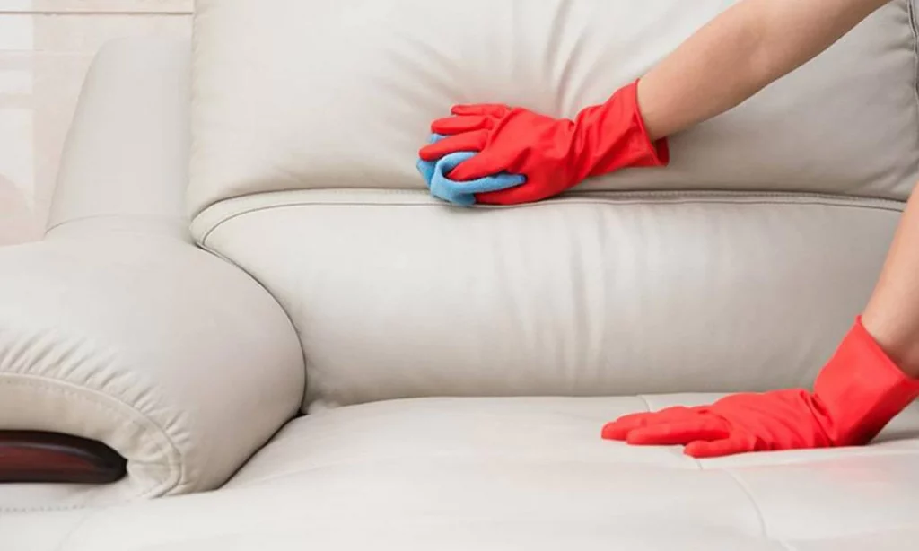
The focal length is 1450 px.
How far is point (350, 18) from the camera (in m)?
1.400
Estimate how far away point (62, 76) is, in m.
1.710
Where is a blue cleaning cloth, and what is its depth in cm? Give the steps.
Pixel: (460, 188)
Edge pixels: (418, 170), (525, 181)
Apparent size = sqrt((525 - 418)^2 + (181 - 170)^2) = 108 px
Real size: about 10.0 cm
Depth = focal length * real size / apparent size = 1450 * 10.0 / 108 = 134.3 cm
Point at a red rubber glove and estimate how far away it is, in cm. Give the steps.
Pixel: (545, 145)
Edge pixels: (420, 153), (664, 140)
Apparent size = sqrt((664 - 420)^2 + (153 - 140)^2) = 244 px
Real size: about 23.0 cm
Depth = focal length * real size / apparent size = 1450 * 23.0 / 244 = 136.7 cm
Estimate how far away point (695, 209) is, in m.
1.396
